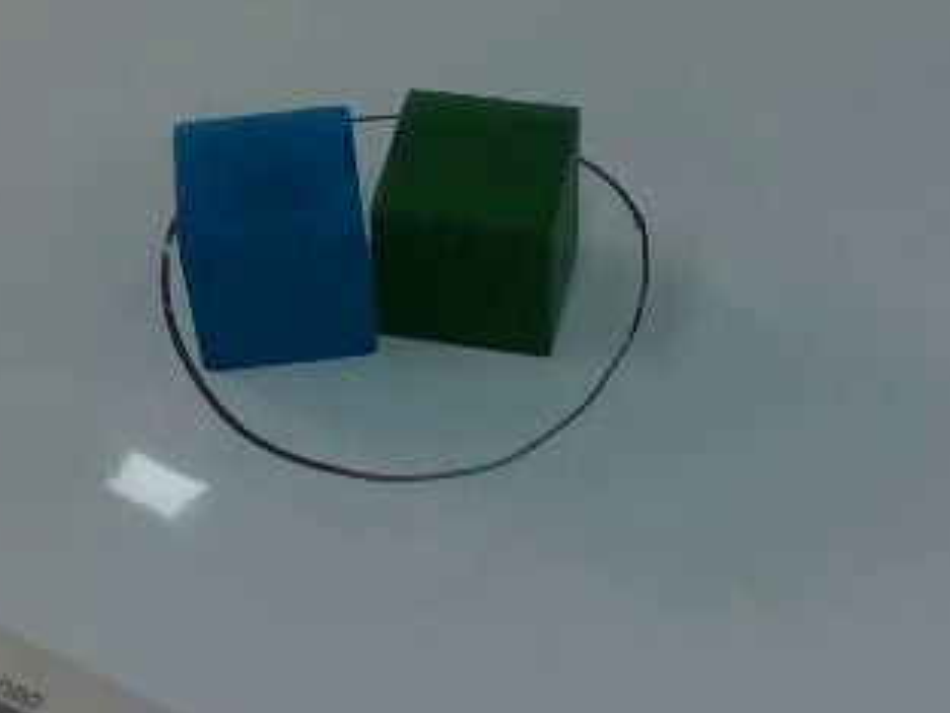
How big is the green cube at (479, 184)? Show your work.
Actual size ≈ 6.7 cm
Edges: (461, 343), (489, 98)
Size in pixels = √((489 − 461)² + (343 − 98)²) = 247 px
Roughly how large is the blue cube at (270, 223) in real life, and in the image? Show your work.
Actual size ≈ 6.7 cm
Edges: (258, 116), (287, 361)
Size in pixels = √((287 − 258)² + (361 − 116)²) = 247 px
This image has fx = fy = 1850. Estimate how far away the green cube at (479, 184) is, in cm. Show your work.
Depth = focal length × actual size ÷ size in pixels = 1850 × 6.7 ÷ 247 = 50.2 cm
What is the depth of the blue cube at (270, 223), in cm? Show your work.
Depth = focal length × actual size ÷ size in pixels = 1850 × 6.7 ÷ 247 = 50.2 cm
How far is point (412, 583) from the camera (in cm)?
46.6
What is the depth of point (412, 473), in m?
0.490
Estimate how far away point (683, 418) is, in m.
0.499
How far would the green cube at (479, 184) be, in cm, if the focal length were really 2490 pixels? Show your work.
Depth = focal length × actual size ÷ size in pixels = 2490 × 6.7 ÷ 247 = 67.5 cm
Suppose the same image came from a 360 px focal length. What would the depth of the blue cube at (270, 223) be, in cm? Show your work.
Depth = focal length × actual size ÷ size in pixels = 360 × 6.7 ÷ 247 = 9.8 cm
